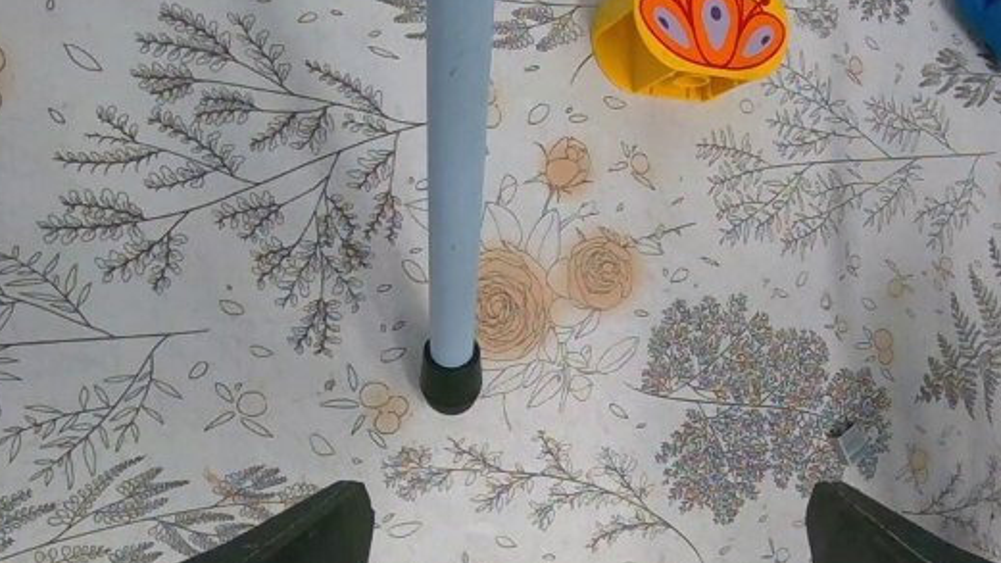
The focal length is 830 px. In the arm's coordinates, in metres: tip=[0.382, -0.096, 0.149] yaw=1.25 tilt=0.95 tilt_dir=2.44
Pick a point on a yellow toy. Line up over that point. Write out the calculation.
Yellow toy: at (688, 35)
Where the gripper would land: (403, 434)
Error right in the image ≈ 0.087 m
Error up in the image ≈ 0.134 m
Image right, in the arm's axes = (cos(yaw), sin(yaw)) = (cos(1.25), sin(1.25)) = (0.315, 0.949)
Image up, in the arm's axes = (-sin(yaw), cos(yaw)) = (-0.949, 0.315)
Move = error right * image right + error up * image up = 0.087 * (0.315, 0.949) + 0.134 * (-0.949, 0.315) = (-0.100, 0.125) m
New position = tip + move = (0.382, -0.096) + (-0.100, 0.125) = (0.282, 0.029) m
Length of the move = sqrt((-0.100)^2 + 0.125^2) = 0.160 m
Already lined up (within 0.02 m)? 0.160 >= 0.02, so no
